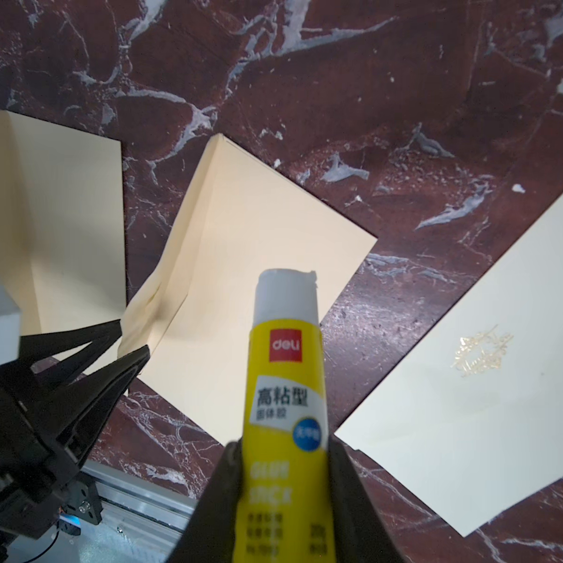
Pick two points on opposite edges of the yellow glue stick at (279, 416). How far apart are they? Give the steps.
True span ≈ 2.3 cm
Endpoints: (244, 416), (326, 416)
Span in pixels = 326 - 244 = 82 px
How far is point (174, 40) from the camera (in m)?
0.185
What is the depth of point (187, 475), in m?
0.322
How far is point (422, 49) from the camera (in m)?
0.147
